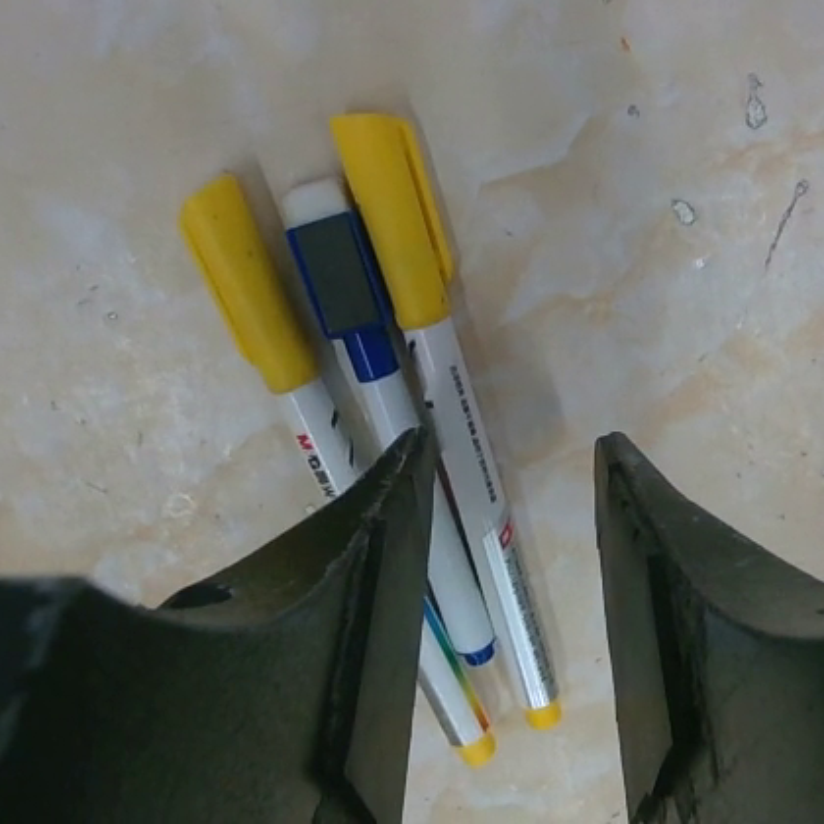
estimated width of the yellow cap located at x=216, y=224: 1.3 cm
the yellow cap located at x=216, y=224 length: 4.1 cm
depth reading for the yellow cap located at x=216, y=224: 14.1 cm
